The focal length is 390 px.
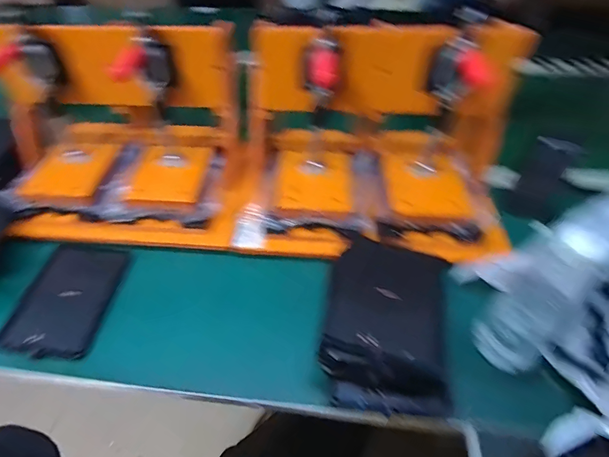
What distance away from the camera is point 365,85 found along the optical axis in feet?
1.747

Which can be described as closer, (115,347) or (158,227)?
(115,347)

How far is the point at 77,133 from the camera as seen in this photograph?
0.611 metres

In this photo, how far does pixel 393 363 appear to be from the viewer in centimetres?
39.8

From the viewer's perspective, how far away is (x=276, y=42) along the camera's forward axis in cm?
48.4

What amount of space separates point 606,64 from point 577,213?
0.670 m

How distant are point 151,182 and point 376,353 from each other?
399mm

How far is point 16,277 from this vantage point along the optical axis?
0.506 m

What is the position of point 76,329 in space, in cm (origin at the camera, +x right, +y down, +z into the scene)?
(-28.7, 12.7, 46.4)

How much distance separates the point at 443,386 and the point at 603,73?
95.6 centimetres

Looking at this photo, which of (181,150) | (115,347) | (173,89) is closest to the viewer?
(115,347)

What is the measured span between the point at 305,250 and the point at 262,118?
0.679ft

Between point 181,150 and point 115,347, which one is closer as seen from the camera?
point 115,347

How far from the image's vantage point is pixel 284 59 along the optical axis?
50.0 centimetres

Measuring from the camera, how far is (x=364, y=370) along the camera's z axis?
0.403 meters

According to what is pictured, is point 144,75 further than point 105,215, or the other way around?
point 105,215

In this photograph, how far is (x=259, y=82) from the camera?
53.3 centimetres

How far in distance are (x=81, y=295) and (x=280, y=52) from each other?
1.354ft

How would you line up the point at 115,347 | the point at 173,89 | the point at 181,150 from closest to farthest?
the point at 115,347 < the point at 173,89 < the point at 181,150

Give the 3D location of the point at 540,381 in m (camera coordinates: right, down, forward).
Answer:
(0.256, 0.168, 0.454)

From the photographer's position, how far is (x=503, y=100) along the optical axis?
0.568 m

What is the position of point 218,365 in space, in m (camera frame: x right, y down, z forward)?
(-0.114, 0.180, 0.500)

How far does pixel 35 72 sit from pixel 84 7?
1.267 m
